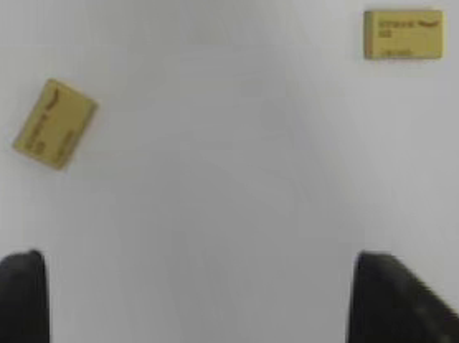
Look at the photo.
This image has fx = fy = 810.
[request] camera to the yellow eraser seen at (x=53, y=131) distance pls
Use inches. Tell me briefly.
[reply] The yellow eraser seen at (x=53, y=131) lies at roughly 12.9 inches from the camera.
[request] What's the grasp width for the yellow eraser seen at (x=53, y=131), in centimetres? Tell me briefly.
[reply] Side to side, the width of the yellow eraser seen at (x=53, y=131) is about 2.2 centimetres.
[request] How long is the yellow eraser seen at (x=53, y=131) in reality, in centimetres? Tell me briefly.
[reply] The estimate for the length of the yellow eraser seen at (x=53, y=131) is 3.1 centimetres.
